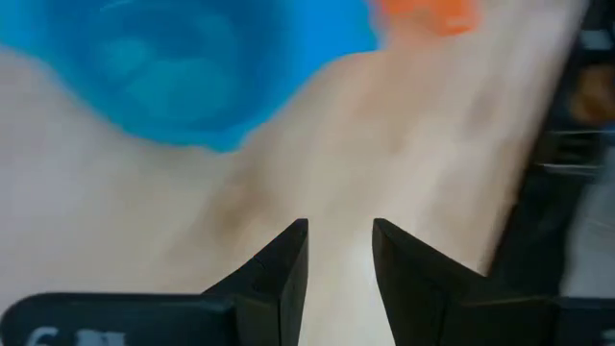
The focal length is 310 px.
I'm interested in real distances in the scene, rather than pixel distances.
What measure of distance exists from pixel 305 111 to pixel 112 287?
12.9cm

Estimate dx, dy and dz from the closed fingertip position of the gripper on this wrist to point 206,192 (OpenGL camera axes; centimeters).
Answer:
(-6.2, 1.1, -4.5)

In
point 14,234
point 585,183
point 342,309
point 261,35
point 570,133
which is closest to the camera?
point 14,234

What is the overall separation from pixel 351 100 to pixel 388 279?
136 millimetres

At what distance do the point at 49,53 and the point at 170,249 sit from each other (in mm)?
95

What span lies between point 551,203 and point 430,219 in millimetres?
150

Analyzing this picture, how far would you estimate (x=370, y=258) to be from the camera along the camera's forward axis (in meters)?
0.207

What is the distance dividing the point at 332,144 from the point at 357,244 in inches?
2.63

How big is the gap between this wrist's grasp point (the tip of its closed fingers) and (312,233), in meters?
0.077

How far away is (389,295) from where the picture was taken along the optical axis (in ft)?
0.286

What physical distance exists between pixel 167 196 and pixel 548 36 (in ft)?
1.341

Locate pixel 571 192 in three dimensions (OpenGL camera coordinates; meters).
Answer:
(0.243, -0.015, -0.286)

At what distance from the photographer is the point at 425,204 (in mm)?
235

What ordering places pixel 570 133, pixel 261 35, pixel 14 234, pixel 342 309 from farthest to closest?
1. pixel 570 133
2. pixel 342 309
3. pixel 261 35
4. pixel 14 234

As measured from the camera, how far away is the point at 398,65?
0.724ft

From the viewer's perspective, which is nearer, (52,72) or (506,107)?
(52,72)

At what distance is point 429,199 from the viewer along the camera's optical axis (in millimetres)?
236

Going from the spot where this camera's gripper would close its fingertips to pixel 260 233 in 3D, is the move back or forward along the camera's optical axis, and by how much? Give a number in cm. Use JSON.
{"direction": "forward", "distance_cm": 5.9}

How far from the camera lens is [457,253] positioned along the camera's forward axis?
0.833 feet

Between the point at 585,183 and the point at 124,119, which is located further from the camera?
the point at 585,183

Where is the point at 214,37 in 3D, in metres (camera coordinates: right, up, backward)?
(-0.048, 0.070, -0.157)

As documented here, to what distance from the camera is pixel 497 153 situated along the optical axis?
11.15 inches

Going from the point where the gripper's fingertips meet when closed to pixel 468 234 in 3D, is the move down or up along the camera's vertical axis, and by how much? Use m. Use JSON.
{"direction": "down", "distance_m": 0.031}

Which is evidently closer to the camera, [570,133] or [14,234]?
[14,234]

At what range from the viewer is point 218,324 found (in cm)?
3.6

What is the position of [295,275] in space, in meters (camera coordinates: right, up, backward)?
(-0.003, -0.023, -0.073)

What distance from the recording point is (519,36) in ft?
0.998
